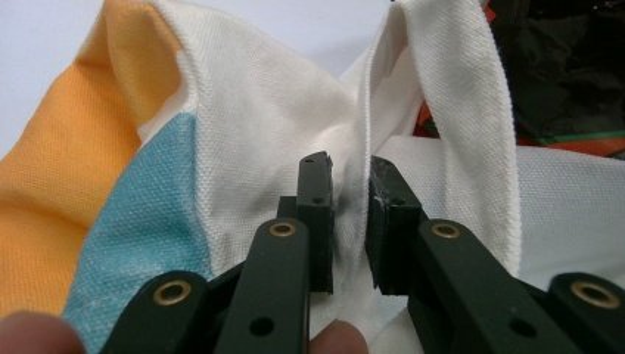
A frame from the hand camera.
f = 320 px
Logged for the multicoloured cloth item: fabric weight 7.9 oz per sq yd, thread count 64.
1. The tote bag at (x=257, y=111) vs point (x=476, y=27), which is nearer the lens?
Point (x=476, y=27).
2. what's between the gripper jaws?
a fold of white fabric
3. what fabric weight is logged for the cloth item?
7.9 oz per sq yd
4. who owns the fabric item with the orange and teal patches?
Can't tell who owns it from the photo.
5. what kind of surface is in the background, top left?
plain, pale whitish surface
